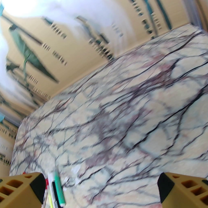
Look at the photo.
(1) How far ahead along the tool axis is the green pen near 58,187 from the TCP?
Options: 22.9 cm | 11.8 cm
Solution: 11.8 cm
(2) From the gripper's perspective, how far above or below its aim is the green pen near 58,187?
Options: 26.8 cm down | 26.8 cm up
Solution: 26.8 cm down
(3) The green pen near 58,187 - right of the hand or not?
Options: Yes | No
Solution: No
